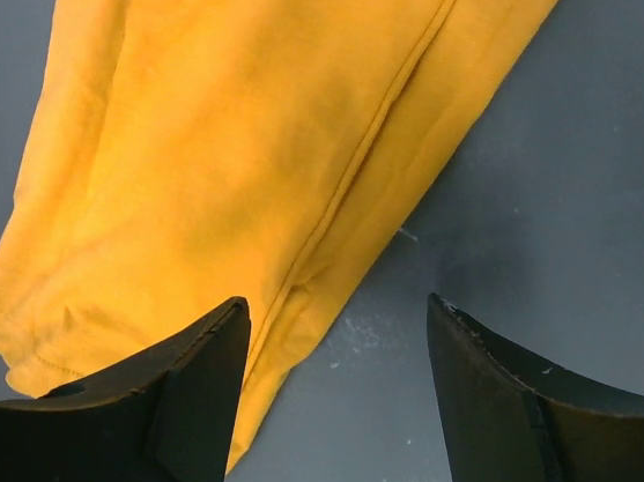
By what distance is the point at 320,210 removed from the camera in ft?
0.492

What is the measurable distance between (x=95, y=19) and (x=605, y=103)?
16.5cm

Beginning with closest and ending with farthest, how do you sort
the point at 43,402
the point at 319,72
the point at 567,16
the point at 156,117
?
the point at 43,402, the point at 567,16, the point at 319,72, the point at 156,117

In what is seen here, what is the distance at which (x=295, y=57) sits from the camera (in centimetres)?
14.2

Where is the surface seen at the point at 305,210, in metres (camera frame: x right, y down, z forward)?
(-0.005, -0.010, 0.152)

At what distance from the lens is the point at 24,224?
19.6cm

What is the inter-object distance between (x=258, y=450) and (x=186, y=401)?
5.09 inches

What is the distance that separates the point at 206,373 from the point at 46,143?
132mm

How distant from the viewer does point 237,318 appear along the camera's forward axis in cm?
13.2

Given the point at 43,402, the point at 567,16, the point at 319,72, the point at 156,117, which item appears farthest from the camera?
the point at 156,117

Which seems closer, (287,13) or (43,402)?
(43,402)

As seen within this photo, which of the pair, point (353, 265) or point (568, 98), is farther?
point (353, 265)

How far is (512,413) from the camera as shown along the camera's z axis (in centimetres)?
7.3

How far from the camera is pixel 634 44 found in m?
0.114

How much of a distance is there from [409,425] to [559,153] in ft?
0.355

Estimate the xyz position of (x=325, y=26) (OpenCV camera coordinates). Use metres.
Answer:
(0.001, -0.065, 0.136)

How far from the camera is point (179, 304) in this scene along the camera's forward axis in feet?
0.606

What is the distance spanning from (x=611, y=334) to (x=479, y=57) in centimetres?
8.9

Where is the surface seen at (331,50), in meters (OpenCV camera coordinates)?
(0.003, -0.058, 0.137)

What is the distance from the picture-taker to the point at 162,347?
0.100m

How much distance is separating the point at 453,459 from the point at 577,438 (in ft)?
0.223

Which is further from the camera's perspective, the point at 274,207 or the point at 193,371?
the point at 274,207

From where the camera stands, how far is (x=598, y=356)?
0.436 ft
